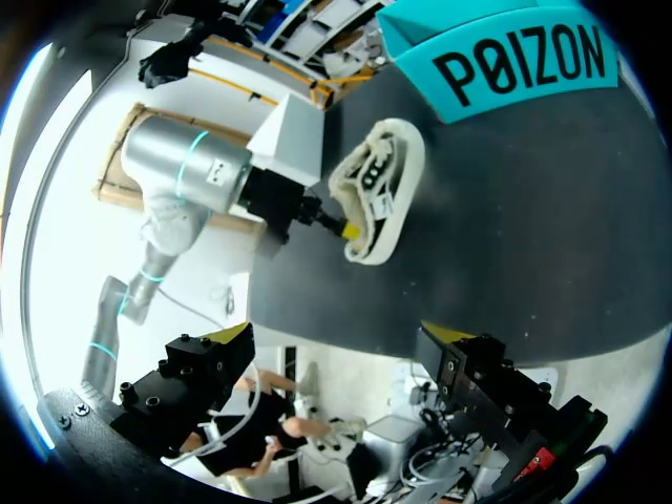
Between the spot at <364, 101> and the spot at <445, 284>, the object deeper in the scene is the spot at <364, 101>.
The distance between the lens and the spot at <468, 276> is 246 mm.
As the crow flies, the spot at <445, 284> to the spot at <468, 276> is 34 mm.
The spot at <442, 99> and the spot at <292, 307> are 538 mm apart.
The difference in camera distance, the spot at <338, 187> minus the spot at <515, 290>, is 148 mm.
